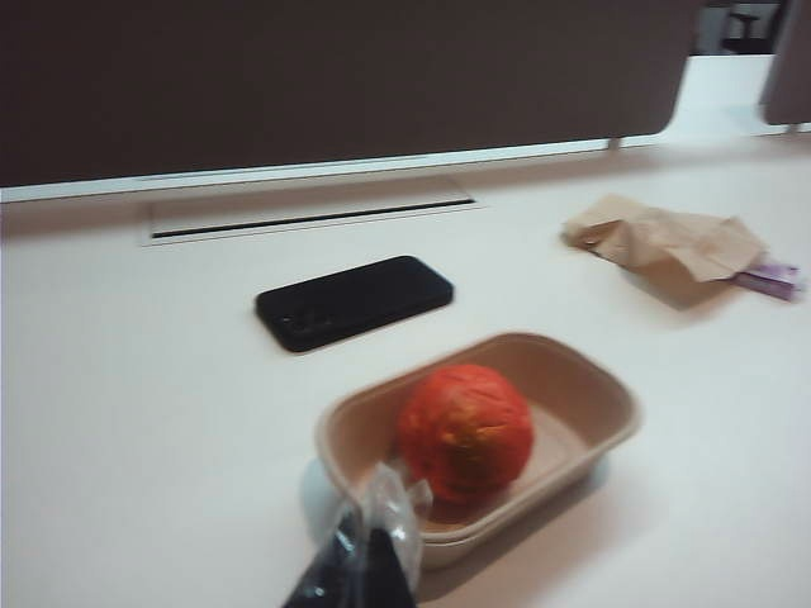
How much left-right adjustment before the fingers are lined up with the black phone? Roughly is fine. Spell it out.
four centimetres to the left
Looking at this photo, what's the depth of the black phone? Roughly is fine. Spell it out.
forty-nine centimetres
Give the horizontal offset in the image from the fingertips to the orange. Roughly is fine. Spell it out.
three centimetres to the right
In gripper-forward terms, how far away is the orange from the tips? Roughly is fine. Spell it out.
sixteen centimetres
